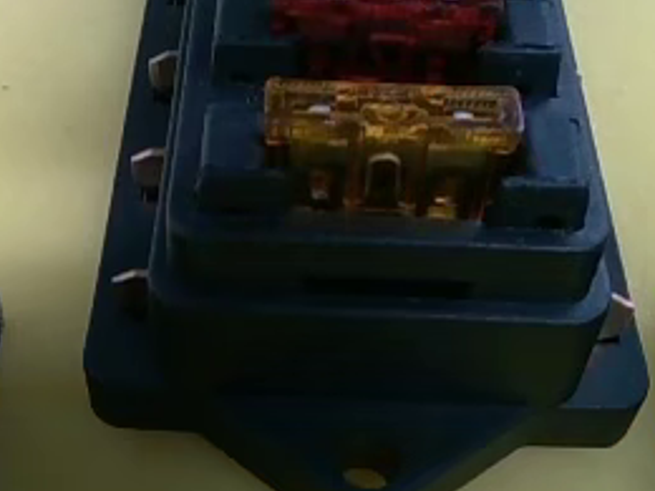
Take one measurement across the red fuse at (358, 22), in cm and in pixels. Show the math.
Real size ≈ 2.0 cm
Edges: (273, 18), (497, 31)
Size in the image = √((497 − 273)² + (31 − 18)²) = 224 px
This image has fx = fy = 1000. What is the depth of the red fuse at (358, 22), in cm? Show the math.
Depth = focal length × real size / size in the image = 1000 × 2.0 / 224 = 8.9 cm
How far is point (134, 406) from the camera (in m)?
0.092
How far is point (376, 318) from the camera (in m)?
0.080
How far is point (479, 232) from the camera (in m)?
0.079
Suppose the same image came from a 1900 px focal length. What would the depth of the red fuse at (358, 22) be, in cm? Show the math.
Depth = focal length × real size / size in the image = 1900 × 2.0 / 224 = 17.0 cm
